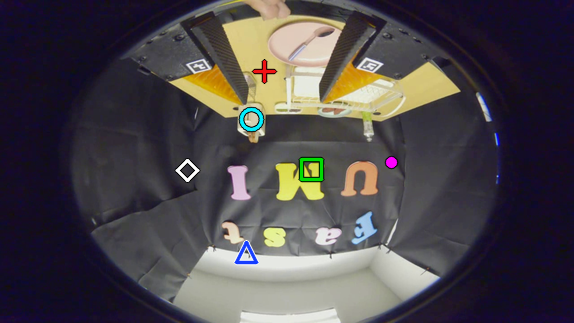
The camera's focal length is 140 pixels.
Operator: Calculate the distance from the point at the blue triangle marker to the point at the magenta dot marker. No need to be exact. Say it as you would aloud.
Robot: One hundred fifty-eight centimetres.
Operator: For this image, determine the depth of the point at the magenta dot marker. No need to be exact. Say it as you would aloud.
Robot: Ninety centimetres.
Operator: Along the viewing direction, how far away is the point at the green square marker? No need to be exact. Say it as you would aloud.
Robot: One hundred one centimetres.
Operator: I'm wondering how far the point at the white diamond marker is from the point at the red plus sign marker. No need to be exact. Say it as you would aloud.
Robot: One hundred centimetres.
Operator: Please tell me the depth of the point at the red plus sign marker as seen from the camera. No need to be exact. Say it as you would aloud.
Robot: Thirty-nine centimetres.
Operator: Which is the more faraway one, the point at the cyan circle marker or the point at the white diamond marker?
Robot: The point at the white diamond marker.
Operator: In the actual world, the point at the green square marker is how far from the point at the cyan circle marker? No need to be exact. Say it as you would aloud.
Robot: Fifty-eight centimetres.
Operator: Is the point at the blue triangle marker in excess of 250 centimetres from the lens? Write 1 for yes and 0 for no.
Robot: 0
